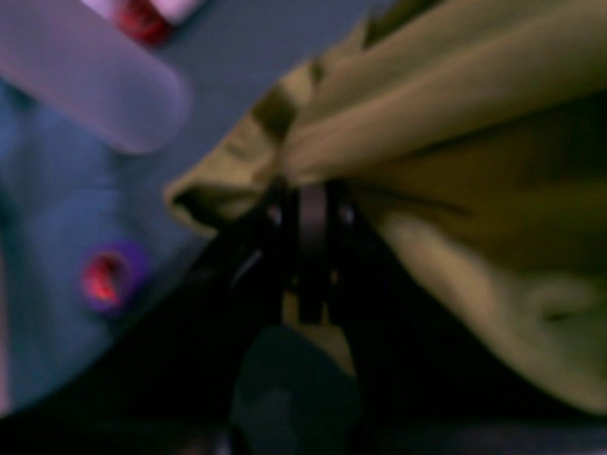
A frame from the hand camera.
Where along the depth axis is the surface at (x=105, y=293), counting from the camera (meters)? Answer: 0.261
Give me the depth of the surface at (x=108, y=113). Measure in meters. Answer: 0.239
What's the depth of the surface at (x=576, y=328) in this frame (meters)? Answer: 0.159
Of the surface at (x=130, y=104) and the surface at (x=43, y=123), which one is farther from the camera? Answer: surface at (x=43, y=123)
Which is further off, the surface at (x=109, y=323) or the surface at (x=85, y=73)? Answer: surface at (x=109, y=323)
